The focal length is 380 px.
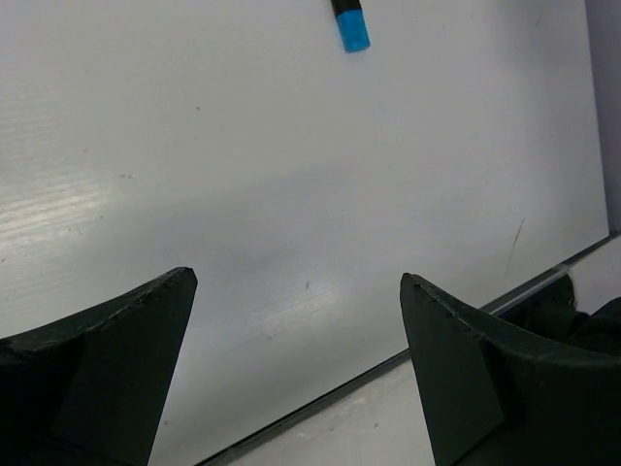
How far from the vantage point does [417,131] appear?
1.348 ft

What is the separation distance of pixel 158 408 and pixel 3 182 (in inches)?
8.50

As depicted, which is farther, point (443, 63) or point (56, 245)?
point (443, 63)

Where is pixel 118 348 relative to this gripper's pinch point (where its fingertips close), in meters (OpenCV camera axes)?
(-0.042, 0.011, -0.055)

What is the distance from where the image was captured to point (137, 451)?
0.105 meters

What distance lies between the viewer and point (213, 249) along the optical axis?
31.2 cm

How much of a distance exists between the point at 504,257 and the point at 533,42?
0.955 feet

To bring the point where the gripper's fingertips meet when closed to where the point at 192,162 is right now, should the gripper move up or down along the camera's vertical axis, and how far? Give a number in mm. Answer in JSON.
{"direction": "up", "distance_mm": 75}

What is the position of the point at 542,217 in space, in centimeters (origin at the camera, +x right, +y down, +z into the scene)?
(32.4, -2.6, 52.7)

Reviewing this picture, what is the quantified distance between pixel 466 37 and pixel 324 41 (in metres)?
0.198

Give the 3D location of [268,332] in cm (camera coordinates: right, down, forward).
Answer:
(-3.7, 8.5, 33.8)

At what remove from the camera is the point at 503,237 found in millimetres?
486

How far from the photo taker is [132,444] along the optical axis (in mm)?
102

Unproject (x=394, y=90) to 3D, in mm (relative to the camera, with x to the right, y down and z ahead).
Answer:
(87, -151, 394)

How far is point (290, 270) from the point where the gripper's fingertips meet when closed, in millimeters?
197

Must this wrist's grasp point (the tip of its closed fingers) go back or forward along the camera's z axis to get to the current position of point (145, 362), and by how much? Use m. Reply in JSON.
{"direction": "back", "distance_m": 0.040}

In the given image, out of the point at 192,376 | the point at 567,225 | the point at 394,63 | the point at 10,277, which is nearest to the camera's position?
the point at 10,277

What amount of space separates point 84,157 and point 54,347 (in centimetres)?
23.4

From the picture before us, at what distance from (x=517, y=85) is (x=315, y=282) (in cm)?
38.0

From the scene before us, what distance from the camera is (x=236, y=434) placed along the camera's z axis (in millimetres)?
327

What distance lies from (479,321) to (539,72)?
554mm

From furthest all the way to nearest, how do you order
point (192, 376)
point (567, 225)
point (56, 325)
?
point (567, 225) > point (192, 376) > point (56, 325)

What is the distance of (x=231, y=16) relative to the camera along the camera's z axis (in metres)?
0.311

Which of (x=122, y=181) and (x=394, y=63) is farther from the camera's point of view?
(x=394, y=63)

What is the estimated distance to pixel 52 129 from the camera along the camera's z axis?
256 mm

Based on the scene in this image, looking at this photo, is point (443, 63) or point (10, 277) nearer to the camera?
point (10, 277)

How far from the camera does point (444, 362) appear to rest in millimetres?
100
